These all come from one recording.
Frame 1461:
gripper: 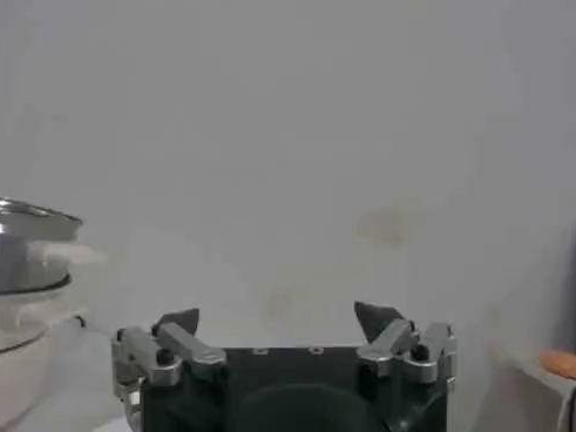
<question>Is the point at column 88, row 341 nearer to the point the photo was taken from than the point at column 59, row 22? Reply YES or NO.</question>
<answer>YES</answer>
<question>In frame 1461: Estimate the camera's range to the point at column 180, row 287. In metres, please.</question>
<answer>0.716 m</answer>
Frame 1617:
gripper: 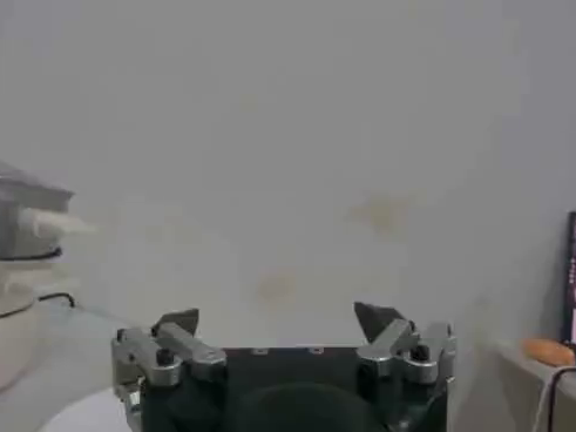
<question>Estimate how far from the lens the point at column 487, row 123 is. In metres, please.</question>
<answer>0.710 m</answer>
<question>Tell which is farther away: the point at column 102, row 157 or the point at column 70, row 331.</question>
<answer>the point at column 102, row 157</answer>
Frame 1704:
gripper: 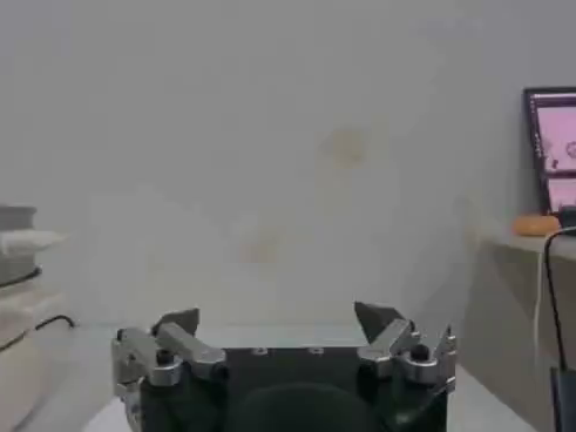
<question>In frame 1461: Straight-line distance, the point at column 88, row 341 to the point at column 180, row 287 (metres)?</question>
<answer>0.183 m</answer>
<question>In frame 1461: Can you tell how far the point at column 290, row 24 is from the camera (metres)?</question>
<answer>0.737 m</answer>
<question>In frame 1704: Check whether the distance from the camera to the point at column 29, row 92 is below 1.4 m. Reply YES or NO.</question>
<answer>YES</answer>
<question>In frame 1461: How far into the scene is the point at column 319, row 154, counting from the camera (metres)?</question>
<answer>0.721 m</answer>
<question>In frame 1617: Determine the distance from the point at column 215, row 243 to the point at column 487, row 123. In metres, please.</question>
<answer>0.540 m</answer>
